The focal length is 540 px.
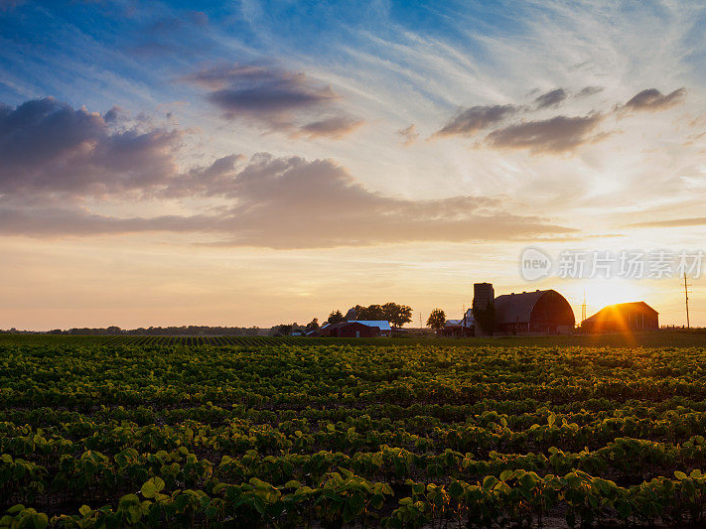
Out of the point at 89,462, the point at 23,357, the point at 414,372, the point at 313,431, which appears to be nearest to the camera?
the point at 89,462

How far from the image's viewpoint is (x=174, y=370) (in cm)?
2949

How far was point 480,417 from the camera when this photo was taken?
47.2 ft

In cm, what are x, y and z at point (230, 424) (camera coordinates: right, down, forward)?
(-317, 416, 1404)

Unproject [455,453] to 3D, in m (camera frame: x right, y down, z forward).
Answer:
(1.82, 3.37, 9.72)

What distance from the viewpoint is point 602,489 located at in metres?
8.03

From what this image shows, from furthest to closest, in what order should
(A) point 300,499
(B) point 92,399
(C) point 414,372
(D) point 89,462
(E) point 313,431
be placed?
(C) point 414,372, (B) point 92,399, (E) point 313,431, (D) point 89,462, (A) point 300,499

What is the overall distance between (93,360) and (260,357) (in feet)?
36.3

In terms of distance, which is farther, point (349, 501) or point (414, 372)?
point (414, 372)

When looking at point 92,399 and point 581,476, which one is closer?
point 581,476

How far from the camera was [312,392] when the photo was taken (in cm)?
2282

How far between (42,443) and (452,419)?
12049 millimetres

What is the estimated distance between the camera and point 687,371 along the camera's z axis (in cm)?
2881

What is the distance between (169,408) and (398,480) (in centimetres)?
1307

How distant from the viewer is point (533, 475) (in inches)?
315

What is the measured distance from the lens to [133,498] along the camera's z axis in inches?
276

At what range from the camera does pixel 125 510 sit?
6914 millimetres

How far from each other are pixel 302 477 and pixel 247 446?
70.7 inches

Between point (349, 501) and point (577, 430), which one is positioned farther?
point (577, 430)

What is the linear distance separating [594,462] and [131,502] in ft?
24.8

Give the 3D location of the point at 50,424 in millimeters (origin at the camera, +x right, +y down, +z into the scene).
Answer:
(-9415, 4979, 16726)

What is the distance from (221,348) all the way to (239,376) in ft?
69.0

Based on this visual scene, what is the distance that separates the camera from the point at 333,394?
2013 centimetres
